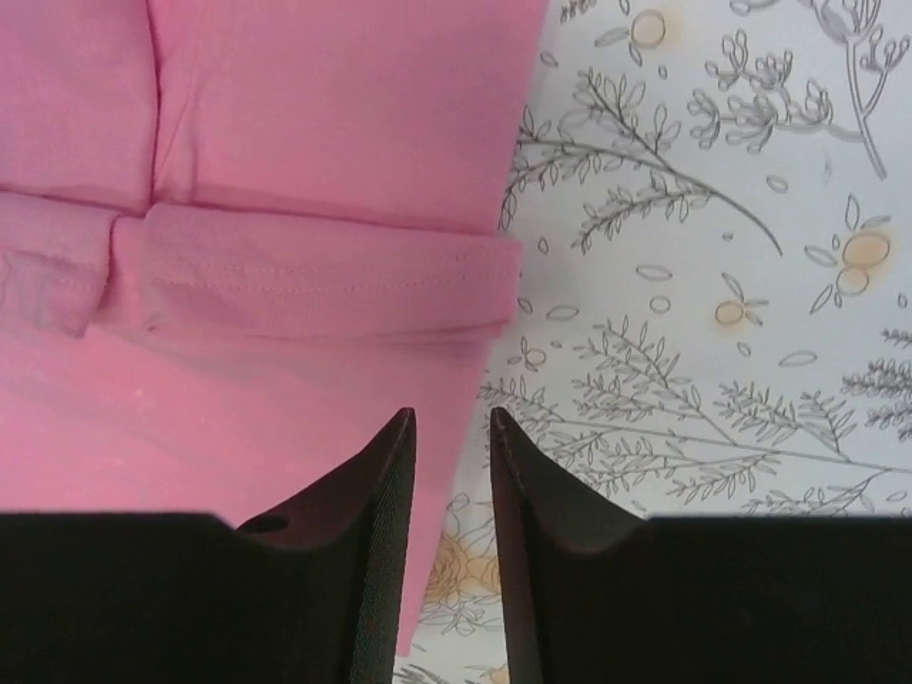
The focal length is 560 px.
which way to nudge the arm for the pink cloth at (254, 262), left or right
left

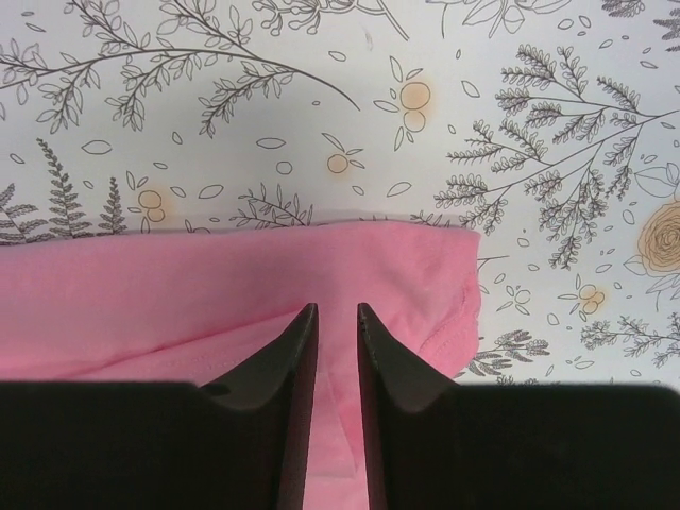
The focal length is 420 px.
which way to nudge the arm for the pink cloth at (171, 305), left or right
left

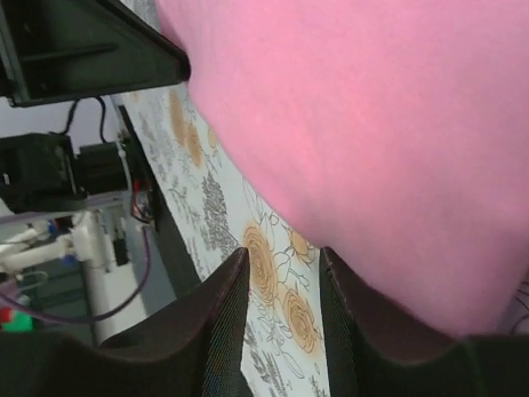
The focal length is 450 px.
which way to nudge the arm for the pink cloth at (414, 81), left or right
right

